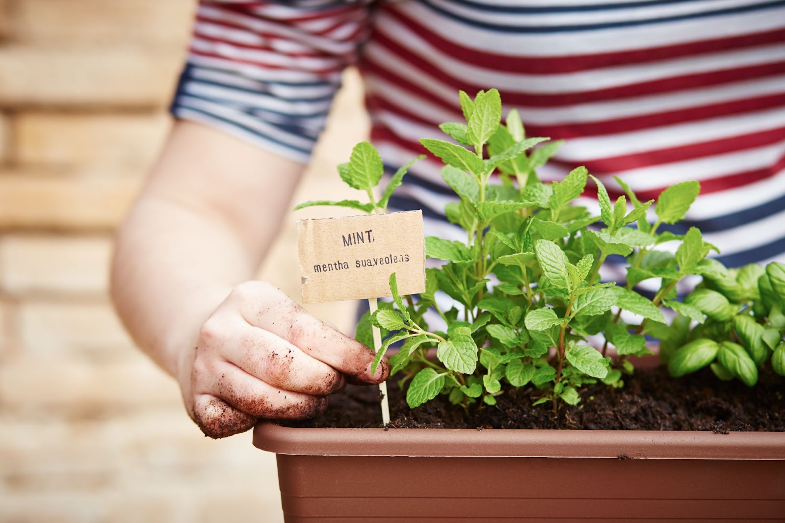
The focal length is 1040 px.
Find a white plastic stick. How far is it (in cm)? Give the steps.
Pixel: (376, 350)
Endpoints: (371, 298), (387, 423)
Apparent size = √((387 − 371)² + (423 − 298)²) = 126 px
Real size ≈ 6.2 cm
Distance from the camera = focal length × real size / apparent size = 1040 × 6.2 / 126 = 51.2 cm
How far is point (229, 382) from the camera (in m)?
0.50
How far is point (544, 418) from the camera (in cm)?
51.1
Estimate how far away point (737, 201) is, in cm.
65.8
